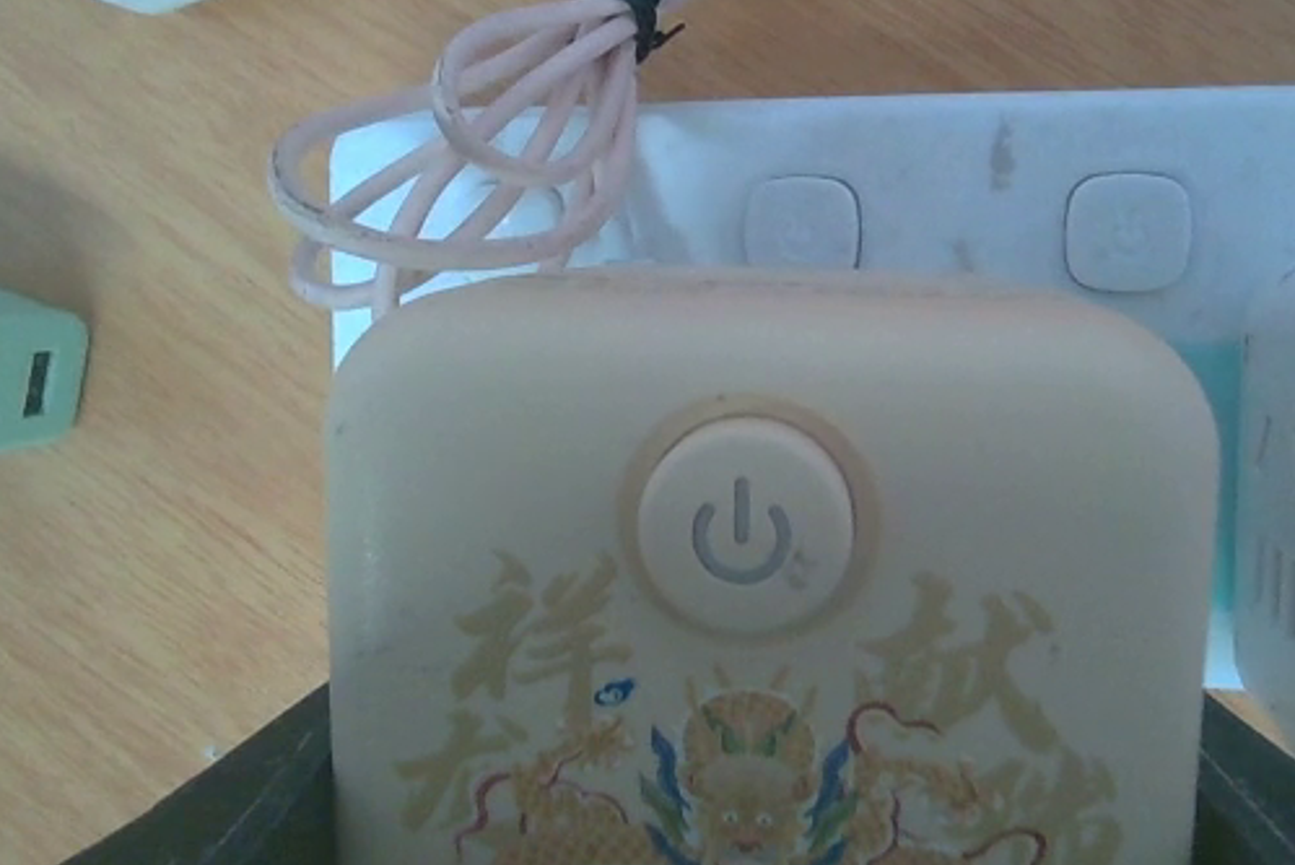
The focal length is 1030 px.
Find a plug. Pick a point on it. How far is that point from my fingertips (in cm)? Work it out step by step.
Where the fingertips would meet: pixel (764, 700), depth ≈ 9.5 cm
Plug: pixel (6, 351), depth ≈ 17.7 cm
Ahead = object depth - fingertip depth = 17.7 - 9.5 = 8.2 cm
Right of the fingertips ≈ -13.2 cm
Down from the fingertips ≈ -3.1 cm
Total distance = √(ahead² + right² + down²) = √(8.2² + (-13.2)² + (-3.1)²) = 15.8 cm
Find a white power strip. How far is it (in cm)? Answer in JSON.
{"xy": [1166, 203], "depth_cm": 12.9}
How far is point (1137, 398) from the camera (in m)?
0.061
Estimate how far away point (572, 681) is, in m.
0.064
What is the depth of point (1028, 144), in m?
0.132
